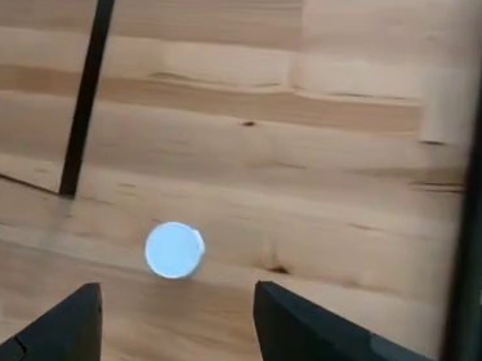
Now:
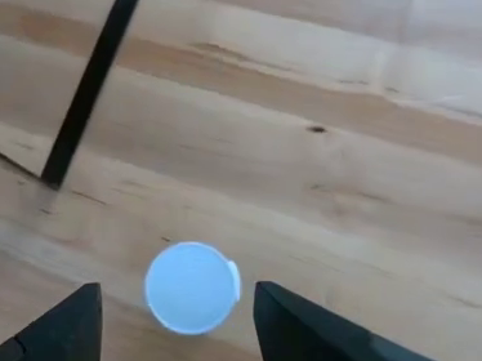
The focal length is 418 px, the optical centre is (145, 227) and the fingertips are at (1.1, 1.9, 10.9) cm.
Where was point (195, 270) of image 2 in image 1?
[173, 239]
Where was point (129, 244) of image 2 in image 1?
[130, 228]
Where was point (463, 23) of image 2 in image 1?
[343, 31]
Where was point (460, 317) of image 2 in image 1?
[363, 240]
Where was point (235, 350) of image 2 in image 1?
[212, 286]
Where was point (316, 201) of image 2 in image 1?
[255, 176]
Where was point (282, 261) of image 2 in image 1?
[238, 222]
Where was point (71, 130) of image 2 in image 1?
[74, 154]
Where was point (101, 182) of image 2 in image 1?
[103, 188]
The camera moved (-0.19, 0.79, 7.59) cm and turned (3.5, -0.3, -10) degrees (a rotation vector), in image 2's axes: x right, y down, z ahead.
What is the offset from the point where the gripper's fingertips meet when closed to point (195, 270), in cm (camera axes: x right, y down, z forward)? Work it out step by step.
Same point in image 1: (173, 239)
Lens distortion: small
With the camera's turn undone = (173, 239) rotated by (-3.5, 0.3, 10) degrees = (171, 269)
Shift in x = 171 - 195 = -24 px
Pixels from centre = 171 - 145 = 26 px
Depth = (focal length * move right - pixels from centre * move ahead) / shift = (418 * (-0.19) - 26 * 7.59) / (-24) = (-79.42 - 197.34) / (-24) = -276.76 / (-24) = 11.5 cm
Right of the camera = (x - centre x) * depth / focal length = (195 - 145) * 11.5 / 418 = 1.4 cm
Down from the camera = (y - centre y) * depth / focal length = (270 - 227) * 11.5 / 418 = 1.2 cm
From the fingertips = (right, down, depth) - fingertips = (1.4, 1.2, 11.5) - (1.1, 1.9, 10.9) = (0.3, -0.7, 0.6) cm
If I closed now, would that point be between the fingertips? maybe
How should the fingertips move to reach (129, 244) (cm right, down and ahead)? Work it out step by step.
Same point in image 1: (130, 228)
Lens distortion: small
With the camera's turn undone = (130, 228) rotated by (-3.5, 0.3, 10) degrees = (130, 251)
Shift in y = 251 - 244 = 7 px, too small to triangulate
Estimated depth: about 18.8 cm
Right of the camera = (x - centre x) * depth / focal length = (129 - 145) * 18.8 / 418 = -0.7 cm
Down from the camera = (y - centre y) * depth / focal length = (244 - 227) * 18.8 / 418 = 0.8 cm
From the fingertips = (right, down, depth) - fingertips = (-0.7, 0.8, 18.8) - (1.1, 1.9, 10.9) = (-1.8, -1.1, 7.9) cm
If I closed now, would that point be between the fingertips? no
